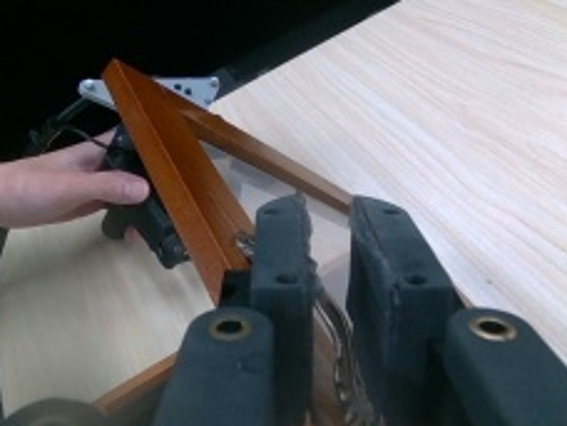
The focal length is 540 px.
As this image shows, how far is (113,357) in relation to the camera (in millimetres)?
381

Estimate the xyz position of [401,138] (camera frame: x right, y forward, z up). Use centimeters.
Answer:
(9.8, 45.1, 6.2)

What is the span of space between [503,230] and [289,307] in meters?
0.322

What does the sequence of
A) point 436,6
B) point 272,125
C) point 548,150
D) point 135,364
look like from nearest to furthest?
point 135,364, point 548,150, point 272,125, point 436,6

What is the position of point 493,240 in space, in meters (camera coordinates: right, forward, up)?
(0.141, 0.363, -0.018)

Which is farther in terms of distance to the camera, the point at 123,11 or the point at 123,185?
the point at 123,11

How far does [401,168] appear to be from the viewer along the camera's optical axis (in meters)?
0.429

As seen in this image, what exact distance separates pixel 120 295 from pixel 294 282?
0.363 metres

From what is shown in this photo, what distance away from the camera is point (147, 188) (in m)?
0.350

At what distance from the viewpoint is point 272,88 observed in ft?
1.784

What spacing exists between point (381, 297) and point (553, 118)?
15.73 inches

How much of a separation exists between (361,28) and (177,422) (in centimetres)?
56.8

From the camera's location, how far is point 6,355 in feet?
1.341

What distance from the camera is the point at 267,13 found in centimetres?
104.5

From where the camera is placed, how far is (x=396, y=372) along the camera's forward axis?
8.1 centimetres

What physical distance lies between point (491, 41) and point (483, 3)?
6.8 cm

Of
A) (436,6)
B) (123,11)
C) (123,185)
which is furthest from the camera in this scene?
(123,11)

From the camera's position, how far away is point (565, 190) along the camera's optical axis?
14.73 inches

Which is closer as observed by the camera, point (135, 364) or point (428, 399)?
point (428, 399)

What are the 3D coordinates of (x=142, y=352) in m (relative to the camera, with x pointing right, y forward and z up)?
(-0.099, 0.378, -0.098)

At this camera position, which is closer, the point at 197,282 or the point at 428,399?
the point at 428,399

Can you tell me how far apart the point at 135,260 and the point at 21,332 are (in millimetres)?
103

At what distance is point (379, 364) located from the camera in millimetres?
84
